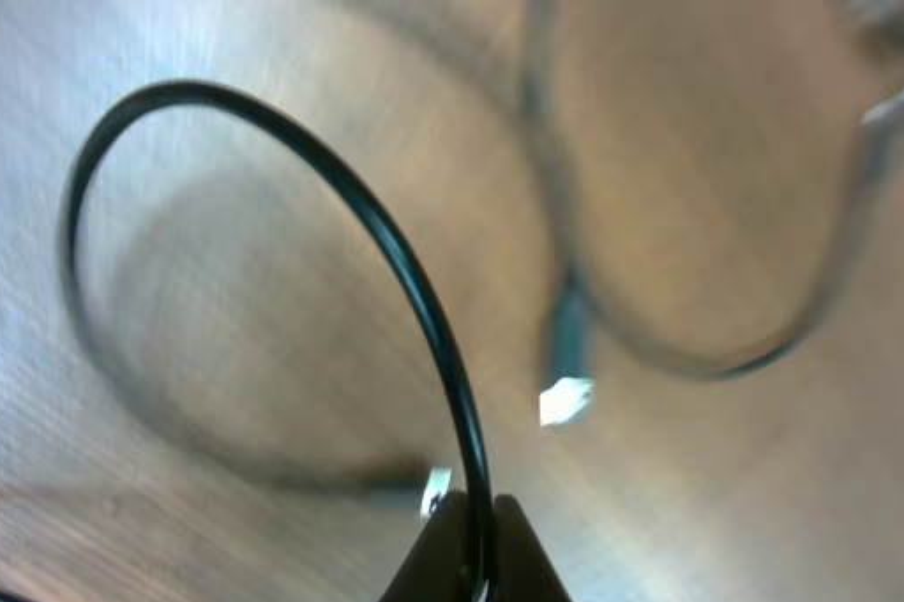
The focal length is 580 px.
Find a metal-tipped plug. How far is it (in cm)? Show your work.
Position in the image: (567, 387)
Edge pixels: (562, 422), (581, 293)
Apparent size = sqrt((581 - 562)**2 + (422 - 293)**2) = 130 px
True size ~ 4.7 cm
Distance = focal length * true size / apparent size = 580 * 4.7 / 130 = 21.0 cm
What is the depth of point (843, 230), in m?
0.235
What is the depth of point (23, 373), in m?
0.146
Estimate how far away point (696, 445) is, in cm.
23.0
